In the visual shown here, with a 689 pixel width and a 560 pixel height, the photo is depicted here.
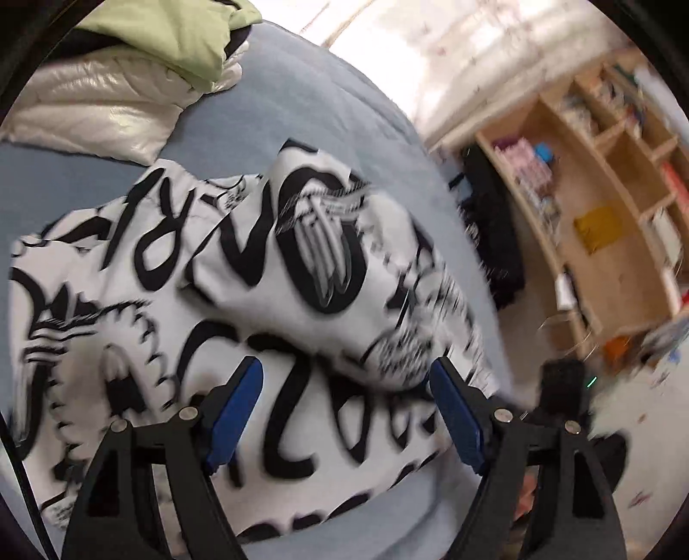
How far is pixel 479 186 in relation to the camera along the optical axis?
1107 millimetres

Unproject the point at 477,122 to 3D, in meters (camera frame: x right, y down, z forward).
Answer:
(0.741, -0.948, 1.125)

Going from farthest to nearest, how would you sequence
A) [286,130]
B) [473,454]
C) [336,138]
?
[336,138]
[286,130]
[473,454]

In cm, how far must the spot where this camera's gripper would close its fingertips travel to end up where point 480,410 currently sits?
7.1

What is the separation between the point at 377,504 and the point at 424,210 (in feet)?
1.857

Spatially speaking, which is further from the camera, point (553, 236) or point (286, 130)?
point (553, 236)

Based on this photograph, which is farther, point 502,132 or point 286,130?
point 502,132

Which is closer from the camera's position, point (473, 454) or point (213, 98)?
point (473, 454)

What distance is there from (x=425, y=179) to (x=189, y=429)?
2.620 feet

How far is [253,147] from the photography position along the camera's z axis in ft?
0.872

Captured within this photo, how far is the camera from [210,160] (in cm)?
21.5

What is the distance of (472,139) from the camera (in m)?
1.152

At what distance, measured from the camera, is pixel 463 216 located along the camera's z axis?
1.191 m

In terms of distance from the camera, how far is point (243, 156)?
248 mm

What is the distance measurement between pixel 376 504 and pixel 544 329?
4.390ft

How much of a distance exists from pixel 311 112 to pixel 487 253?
102.4 cm

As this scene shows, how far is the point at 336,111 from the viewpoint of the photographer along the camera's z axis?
483 millimetres

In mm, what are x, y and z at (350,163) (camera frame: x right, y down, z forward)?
(11, -220, 416)

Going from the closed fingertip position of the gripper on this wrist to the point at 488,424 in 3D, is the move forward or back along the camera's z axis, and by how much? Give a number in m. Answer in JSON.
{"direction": "back", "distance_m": 0.058}

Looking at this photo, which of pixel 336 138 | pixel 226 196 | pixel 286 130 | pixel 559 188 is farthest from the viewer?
pixel 559 188

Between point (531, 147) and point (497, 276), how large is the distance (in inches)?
29.47

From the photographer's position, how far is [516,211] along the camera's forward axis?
1.137 meters

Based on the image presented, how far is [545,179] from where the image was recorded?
972 millimetres

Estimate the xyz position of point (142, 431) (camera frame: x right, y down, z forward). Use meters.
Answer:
(-0.068, 0.046, 0.062)

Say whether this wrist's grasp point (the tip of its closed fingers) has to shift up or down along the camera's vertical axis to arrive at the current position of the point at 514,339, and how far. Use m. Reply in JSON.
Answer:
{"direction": "down", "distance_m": 0.214}

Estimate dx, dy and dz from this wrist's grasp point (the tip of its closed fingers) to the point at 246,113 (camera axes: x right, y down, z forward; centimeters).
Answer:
(-12.9, -27.2, 14.9)

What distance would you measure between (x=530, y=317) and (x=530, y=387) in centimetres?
37.6
